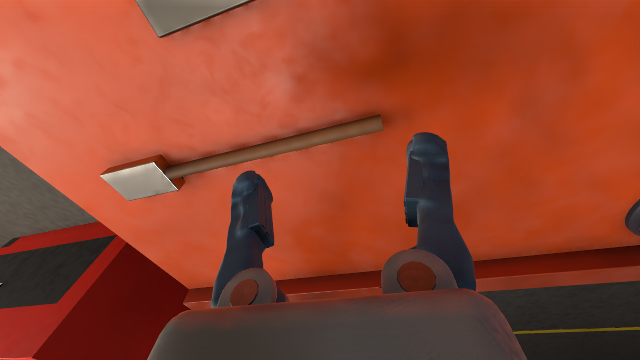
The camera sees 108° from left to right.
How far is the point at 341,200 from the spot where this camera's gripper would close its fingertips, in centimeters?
17.5

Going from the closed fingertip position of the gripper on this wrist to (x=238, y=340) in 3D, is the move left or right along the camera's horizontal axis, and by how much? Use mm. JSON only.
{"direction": "left", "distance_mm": 23}

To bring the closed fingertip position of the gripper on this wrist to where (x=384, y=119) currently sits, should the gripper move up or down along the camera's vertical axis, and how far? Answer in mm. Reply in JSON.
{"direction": "up", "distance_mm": 52}

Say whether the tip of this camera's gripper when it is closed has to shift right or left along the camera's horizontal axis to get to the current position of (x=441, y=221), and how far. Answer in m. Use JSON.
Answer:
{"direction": "right", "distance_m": 0.031}

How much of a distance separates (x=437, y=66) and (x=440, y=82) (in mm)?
14

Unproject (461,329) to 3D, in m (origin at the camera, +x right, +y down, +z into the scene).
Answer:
(0.023, 0.024, 0.037)

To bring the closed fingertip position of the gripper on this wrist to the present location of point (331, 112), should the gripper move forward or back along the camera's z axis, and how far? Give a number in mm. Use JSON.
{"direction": "forward", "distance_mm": 98}

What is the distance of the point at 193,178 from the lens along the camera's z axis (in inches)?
11.21

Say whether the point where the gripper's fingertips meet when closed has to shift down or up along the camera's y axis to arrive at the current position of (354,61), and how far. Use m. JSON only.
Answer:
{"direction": "up", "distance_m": 0.092}

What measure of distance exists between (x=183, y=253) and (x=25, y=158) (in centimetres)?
22.5

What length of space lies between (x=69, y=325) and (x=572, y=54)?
186.5 cm

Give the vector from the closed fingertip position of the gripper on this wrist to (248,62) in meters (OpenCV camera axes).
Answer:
(-0.067, -0.094, 0.075)

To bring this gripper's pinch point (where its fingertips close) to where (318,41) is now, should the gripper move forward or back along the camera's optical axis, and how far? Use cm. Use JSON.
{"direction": "forward", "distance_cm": 6.2}

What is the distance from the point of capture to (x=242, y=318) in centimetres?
5.0

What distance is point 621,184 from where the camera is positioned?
0.833 ft

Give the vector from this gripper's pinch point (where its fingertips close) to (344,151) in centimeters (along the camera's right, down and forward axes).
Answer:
(1.9, -2.5, 12.5)

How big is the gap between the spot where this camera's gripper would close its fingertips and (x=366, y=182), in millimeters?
158

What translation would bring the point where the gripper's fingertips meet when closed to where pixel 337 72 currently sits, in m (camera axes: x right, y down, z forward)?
(0.008, -0.086, 0.075)

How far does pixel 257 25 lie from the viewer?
180 millimetres

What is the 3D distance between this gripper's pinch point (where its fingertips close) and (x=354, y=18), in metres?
0.13
